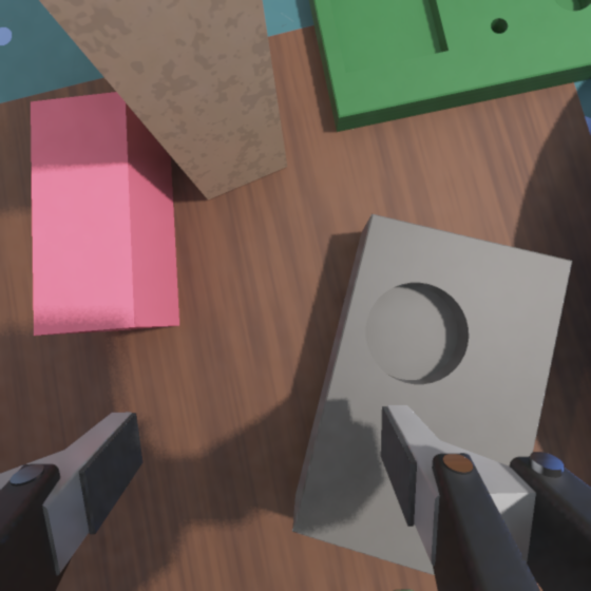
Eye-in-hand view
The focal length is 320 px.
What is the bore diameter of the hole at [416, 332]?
3.2 centimeters.
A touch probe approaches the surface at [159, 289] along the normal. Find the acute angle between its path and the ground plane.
0 deg.
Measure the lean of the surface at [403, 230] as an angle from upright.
90 deg.
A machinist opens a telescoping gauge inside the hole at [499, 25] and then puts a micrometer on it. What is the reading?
0.6 centimeters.
